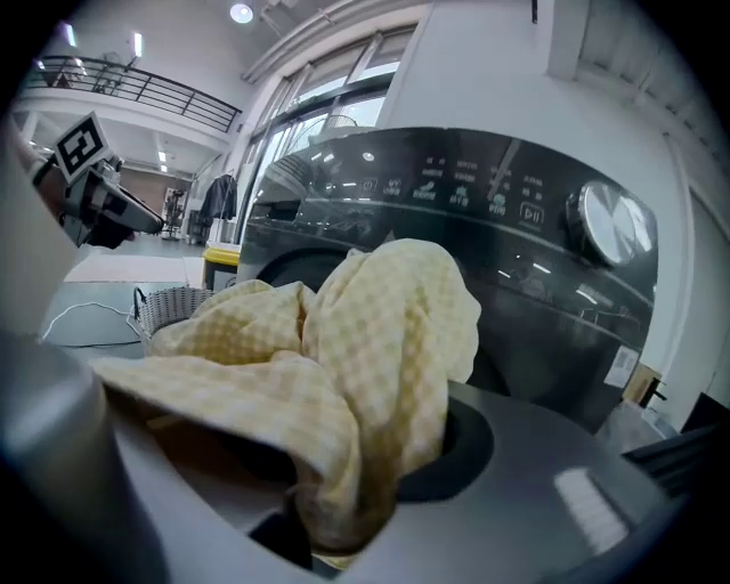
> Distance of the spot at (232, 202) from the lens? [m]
2.475 m
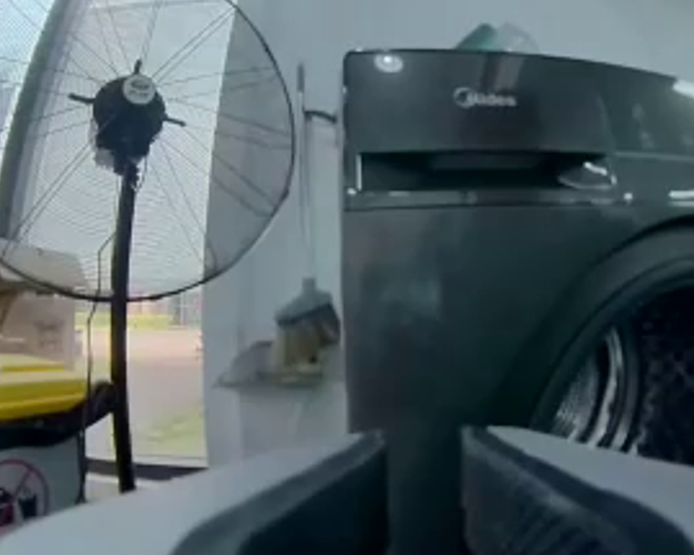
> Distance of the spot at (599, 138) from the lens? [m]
0.247 m
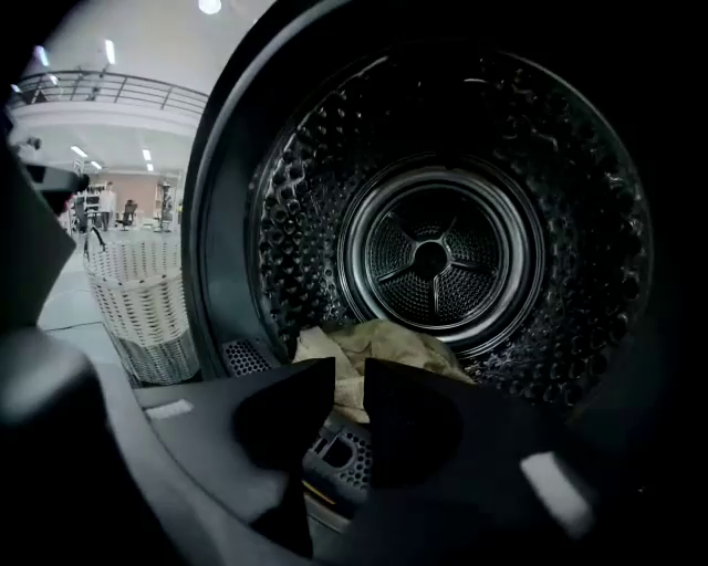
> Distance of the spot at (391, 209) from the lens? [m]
0.464 m
